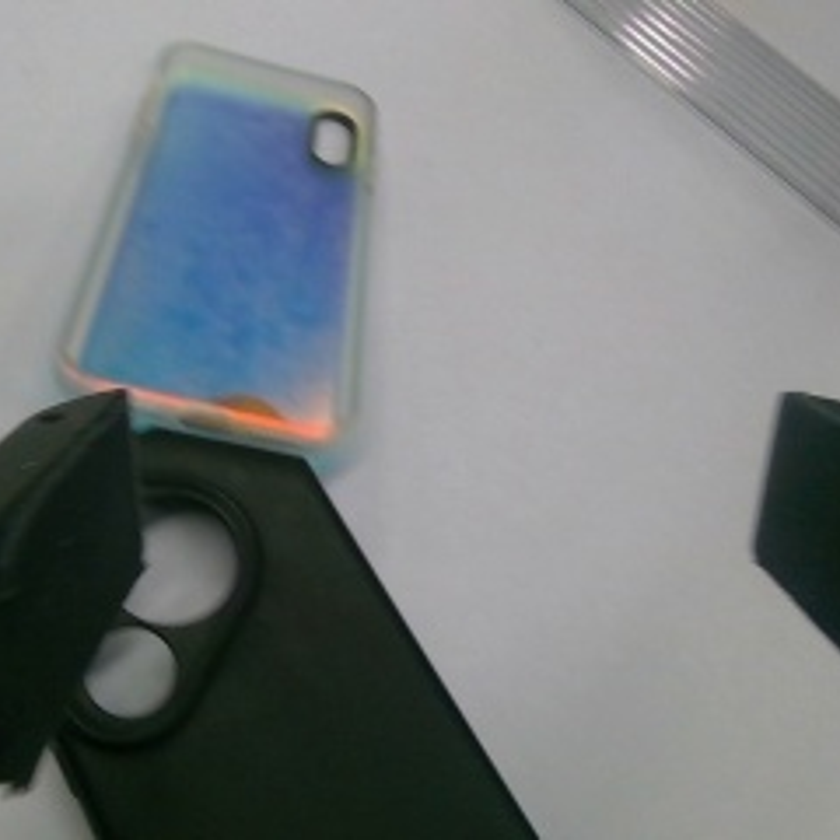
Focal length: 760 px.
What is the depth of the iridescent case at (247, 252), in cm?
22.3
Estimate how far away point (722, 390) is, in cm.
26.1
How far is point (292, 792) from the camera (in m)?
0.155
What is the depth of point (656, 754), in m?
0.193
